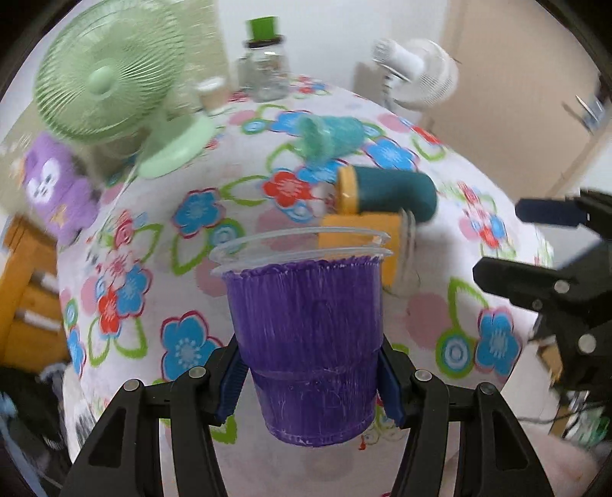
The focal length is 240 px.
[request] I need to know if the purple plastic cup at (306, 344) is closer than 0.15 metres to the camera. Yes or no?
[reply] yes
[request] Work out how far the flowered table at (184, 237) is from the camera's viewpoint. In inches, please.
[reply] 10.6 inches
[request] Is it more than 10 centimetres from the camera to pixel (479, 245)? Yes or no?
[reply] yes
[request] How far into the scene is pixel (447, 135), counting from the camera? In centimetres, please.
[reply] 103.9 centimetres
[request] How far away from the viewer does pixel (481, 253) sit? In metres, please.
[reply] 0.243 metres
